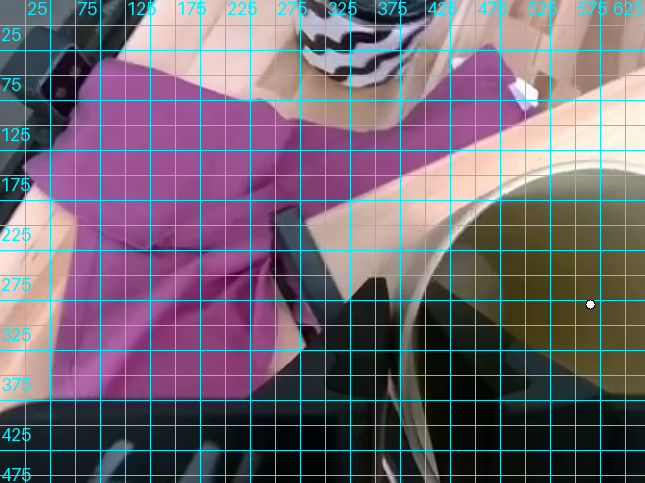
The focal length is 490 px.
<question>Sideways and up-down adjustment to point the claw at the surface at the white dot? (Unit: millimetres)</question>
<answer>right 60, down 22</answer>
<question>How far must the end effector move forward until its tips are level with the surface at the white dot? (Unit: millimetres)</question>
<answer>33</answer>
